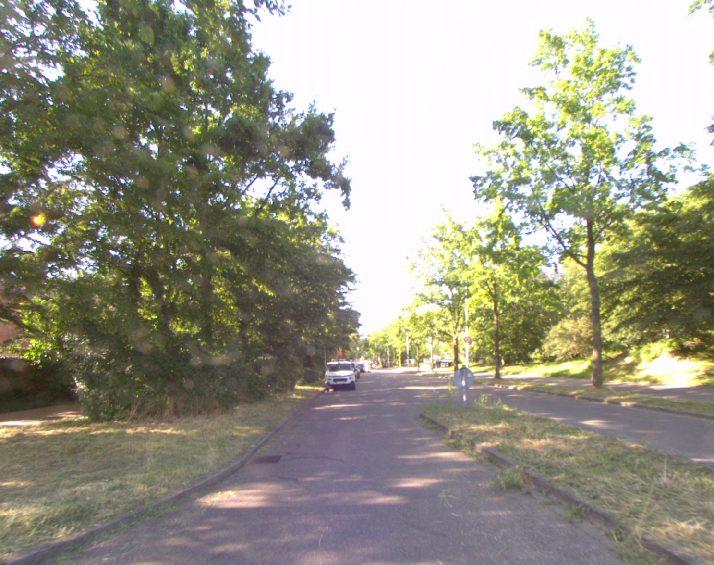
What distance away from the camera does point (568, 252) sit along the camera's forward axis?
58.5ft

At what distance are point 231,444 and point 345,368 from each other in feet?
58.9

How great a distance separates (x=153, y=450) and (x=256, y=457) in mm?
1991

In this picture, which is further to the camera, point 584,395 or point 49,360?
point 49,360

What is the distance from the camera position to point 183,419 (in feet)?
36.6

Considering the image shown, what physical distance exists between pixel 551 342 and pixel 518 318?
12050 millimetres

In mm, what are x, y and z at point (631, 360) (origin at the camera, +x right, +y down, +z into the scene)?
(16800, 4830, 26625)

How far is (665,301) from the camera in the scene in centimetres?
2138

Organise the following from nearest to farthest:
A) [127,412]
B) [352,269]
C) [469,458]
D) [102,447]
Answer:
[469,458] → [102,447] → [127,412] → [352,269]

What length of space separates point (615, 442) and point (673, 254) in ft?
42.5

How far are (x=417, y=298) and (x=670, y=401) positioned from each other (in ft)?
85.4

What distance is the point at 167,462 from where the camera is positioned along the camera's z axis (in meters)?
6.82

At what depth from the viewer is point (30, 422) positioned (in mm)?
13136

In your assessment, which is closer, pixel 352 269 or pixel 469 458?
pixel 469 458

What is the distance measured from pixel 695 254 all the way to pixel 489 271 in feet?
40.6

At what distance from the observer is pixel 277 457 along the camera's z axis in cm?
778

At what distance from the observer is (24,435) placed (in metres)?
9.86

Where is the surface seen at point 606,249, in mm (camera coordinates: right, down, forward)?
(12454, -1465, 22782)

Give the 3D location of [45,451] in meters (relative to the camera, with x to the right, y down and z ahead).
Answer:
(-5.88, 3.14, 7.70)

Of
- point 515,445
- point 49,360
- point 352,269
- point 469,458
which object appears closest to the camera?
point 469,458

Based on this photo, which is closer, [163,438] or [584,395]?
[163,438]

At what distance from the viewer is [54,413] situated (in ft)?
50.5

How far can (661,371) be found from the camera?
22637 mm
